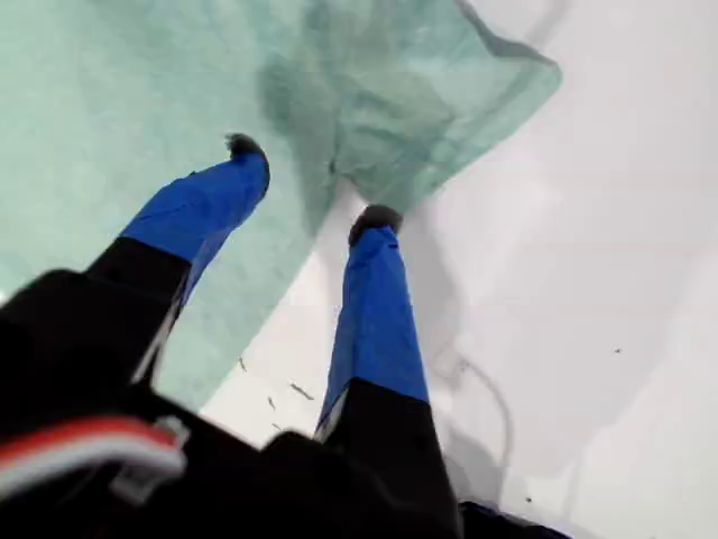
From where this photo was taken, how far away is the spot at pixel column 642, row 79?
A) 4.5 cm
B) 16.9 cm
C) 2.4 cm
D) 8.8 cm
B
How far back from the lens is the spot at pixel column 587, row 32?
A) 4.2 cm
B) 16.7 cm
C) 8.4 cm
B
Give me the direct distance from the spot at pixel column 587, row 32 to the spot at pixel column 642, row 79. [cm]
2.2 cm
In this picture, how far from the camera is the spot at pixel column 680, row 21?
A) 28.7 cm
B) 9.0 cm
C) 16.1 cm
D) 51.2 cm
C
